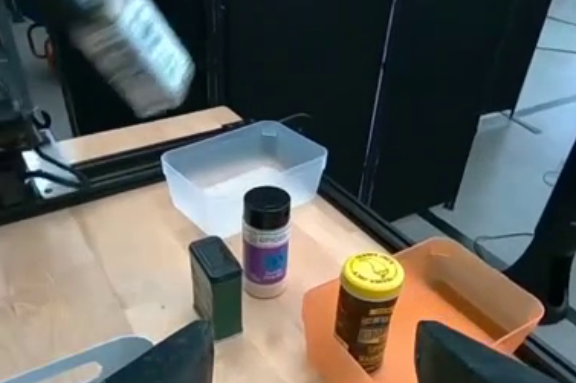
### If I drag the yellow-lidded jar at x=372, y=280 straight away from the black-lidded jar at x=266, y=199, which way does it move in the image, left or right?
right

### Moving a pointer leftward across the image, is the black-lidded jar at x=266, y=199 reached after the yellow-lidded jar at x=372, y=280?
yes

